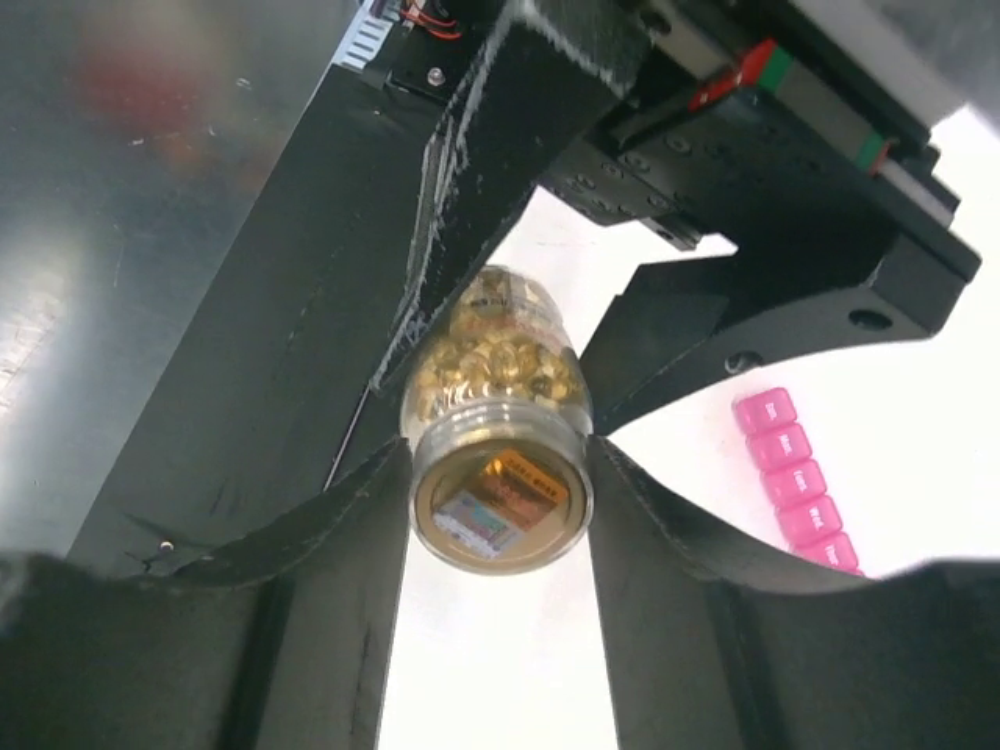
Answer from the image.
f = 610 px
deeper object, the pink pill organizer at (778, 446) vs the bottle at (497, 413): The pink pill organizer
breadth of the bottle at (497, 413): 49 millimeters
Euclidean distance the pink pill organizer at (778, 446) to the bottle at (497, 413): 379 millimeters
